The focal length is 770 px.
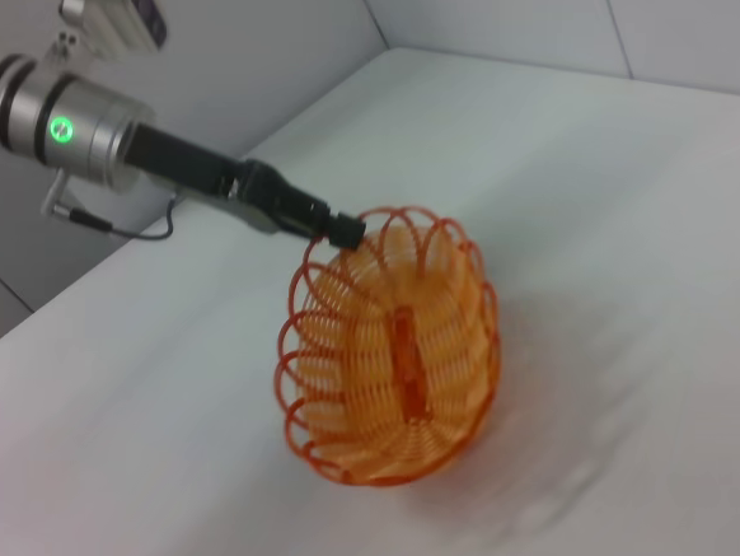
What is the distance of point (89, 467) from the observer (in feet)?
1.870

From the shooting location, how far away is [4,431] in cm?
67.3

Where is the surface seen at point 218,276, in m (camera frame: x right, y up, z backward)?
(-0.138, 0.001, -0.699)

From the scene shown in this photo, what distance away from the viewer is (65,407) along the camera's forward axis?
654 mm

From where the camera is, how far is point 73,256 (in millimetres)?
1307

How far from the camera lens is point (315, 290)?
481 mm

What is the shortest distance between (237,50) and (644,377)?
2.033 feet

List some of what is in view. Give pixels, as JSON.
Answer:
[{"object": "basket", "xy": [396, 355]}]

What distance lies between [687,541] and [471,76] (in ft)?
1.757

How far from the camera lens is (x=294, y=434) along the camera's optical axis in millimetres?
479

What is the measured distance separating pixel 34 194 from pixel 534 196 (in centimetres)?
93.9

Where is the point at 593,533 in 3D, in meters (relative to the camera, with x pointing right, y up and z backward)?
(0.098, -0.112, -0.339)

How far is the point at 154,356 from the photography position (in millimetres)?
647

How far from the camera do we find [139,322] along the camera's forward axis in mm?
706

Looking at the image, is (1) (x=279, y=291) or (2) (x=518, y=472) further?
(1) (x=279, y=291)

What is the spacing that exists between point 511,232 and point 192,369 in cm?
26.7

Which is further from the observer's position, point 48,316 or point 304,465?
point 48,316

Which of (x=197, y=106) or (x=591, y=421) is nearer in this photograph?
(x=591, y=421)
